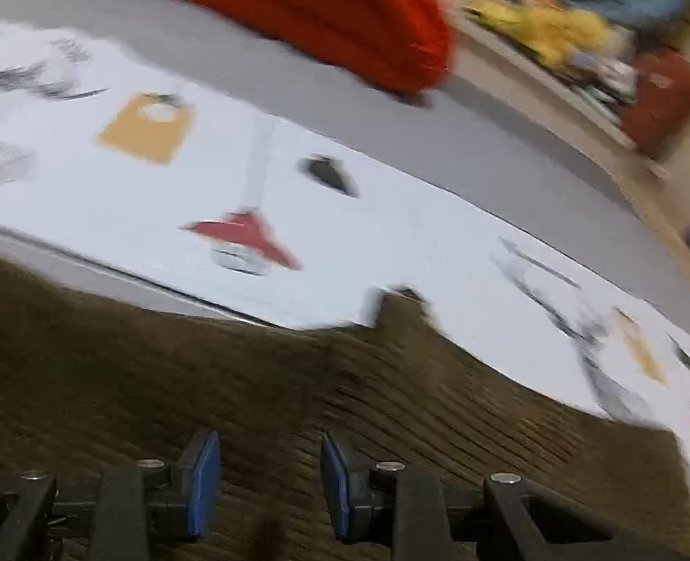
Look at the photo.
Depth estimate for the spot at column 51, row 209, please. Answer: About 27.9 cm
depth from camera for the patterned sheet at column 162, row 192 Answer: About 34.4 cm
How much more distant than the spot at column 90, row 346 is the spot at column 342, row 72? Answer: About 58.5 cm
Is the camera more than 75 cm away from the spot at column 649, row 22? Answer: Yep
